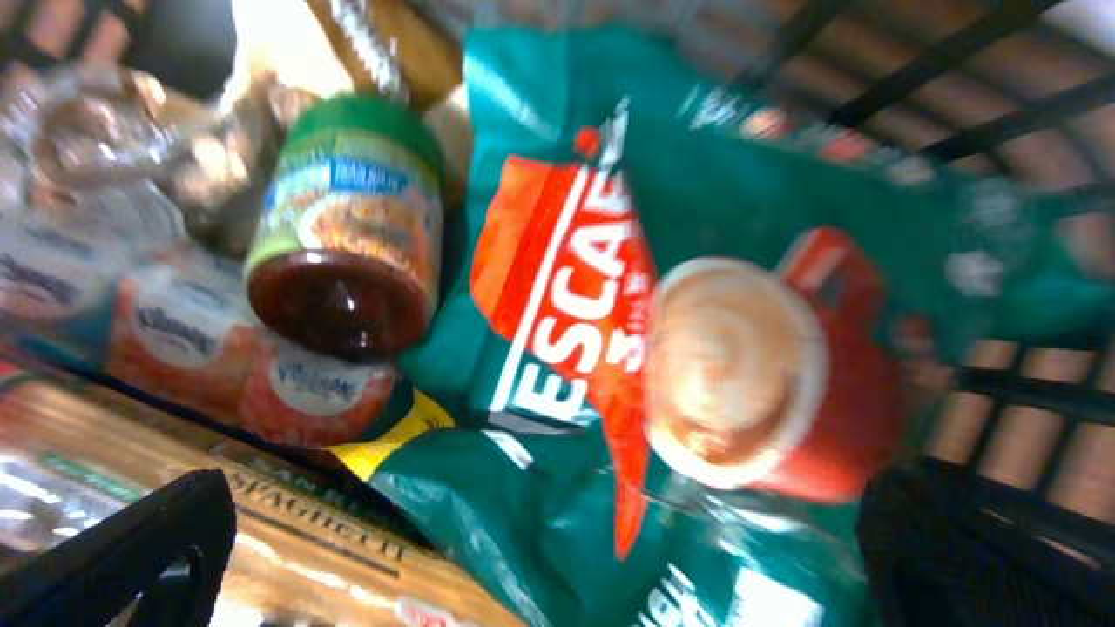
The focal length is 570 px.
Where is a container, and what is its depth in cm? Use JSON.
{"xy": [342, 267], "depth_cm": 18.9}
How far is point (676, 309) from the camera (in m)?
0.155
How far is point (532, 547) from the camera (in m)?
0.166
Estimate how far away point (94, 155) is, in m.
0.223
